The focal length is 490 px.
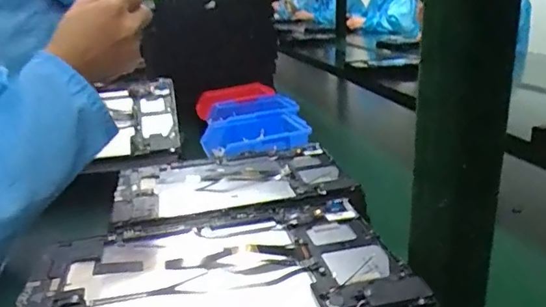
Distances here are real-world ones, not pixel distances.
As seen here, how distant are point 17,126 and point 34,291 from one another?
0.905ft

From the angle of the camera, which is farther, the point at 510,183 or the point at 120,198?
the point at 510,183

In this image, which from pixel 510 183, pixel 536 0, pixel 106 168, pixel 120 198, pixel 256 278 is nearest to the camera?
pixel 256 278

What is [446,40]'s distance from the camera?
298mm

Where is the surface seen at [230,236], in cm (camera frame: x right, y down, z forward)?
(-3.2, 6.2, 36.8)

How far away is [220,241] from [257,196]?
0.126 meters

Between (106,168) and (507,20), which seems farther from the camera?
(106,168)

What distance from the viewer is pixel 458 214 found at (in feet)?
1.091

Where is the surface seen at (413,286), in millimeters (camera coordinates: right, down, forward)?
(83, 79, 291)

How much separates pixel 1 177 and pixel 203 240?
0.213 meters

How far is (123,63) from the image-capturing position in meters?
0.621

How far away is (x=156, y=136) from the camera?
706 millimetres

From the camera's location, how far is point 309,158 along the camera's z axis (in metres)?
0.578

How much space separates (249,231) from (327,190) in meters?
0.125

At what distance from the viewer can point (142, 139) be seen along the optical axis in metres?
0.697

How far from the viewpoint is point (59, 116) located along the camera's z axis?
0.512m

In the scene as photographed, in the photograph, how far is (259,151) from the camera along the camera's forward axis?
599 mm

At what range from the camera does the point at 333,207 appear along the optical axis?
402mm

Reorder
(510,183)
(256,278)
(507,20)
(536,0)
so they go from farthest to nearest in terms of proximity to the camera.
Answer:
(536,0) > (510,183) > (256,278) > (507,20)

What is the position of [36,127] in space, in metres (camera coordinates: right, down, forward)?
(-0.254, -0.028, 0.528)

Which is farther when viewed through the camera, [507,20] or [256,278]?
[256,278]

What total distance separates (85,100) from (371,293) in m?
0.351

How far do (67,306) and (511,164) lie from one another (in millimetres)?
469
